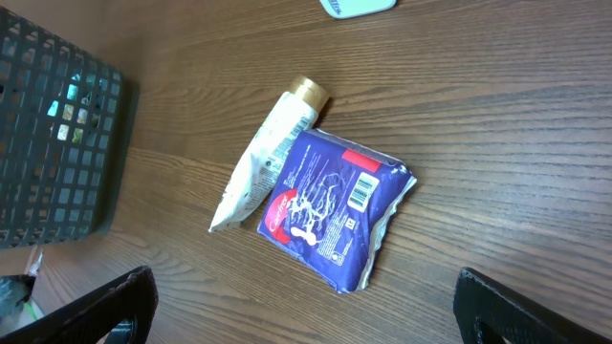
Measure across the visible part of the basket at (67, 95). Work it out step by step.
True span ≈ 34.9 cm
Opposite edges: (68, 42), (68, 240)
Span in pixels = 240 - 42 = 198 px
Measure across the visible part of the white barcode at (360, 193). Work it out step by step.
True span ≈ 3.2 cm
Opposite edges: (354, 207), (370, 175)
Span in pixels = sqrt((370 - 354)^2 + (207 - 175)^2) = 36 px
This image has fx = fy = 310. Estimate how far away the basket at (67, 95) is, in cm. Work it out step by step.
Distance = focal length * true span / span in pixels = 310 * 34.9 / 198 = 54.6 cm
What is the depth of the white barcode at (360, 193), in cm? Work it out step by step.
Distance = focal length * true span / span in pixels = 310 * 3.2 / 36 = 27.6 cm
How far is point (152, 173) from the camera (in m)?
0.578
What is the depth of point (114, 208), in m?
0.626
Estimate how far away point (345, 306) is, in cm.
32.9
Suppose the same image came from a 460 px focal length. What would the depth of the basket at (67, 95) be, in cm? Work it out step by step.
Distance = focal length * true span / span in pixels = 460 * 34.9 / 198 = 81.1 cm
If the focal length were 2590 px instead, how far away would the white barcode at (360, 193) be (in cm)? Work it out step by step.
Distance = focal length * true span / span in pixels = 2590 * 3.2 / 36 = 230.2 cm
